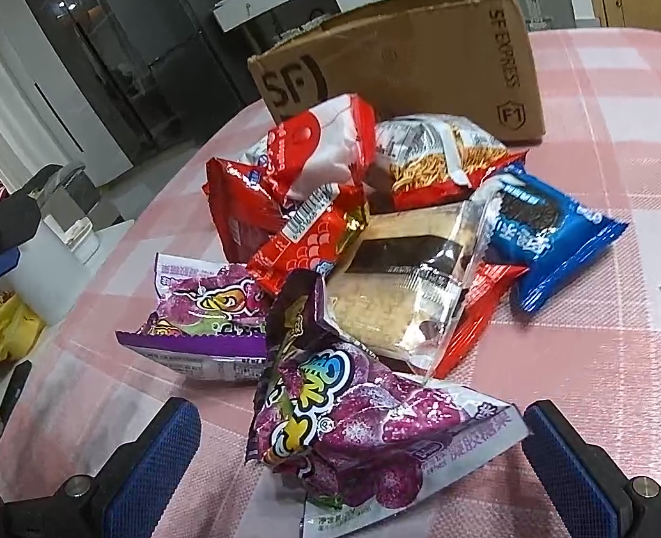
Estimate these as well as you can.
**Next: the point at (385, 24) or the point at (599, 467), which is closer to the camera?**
the point at (599, 467)

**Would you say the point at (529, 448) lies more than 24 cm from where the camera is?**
no

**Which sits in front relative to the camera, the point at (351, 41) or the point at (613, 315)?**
the point at (613, 315)

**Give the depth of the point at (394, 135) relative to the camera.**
21.4 cm

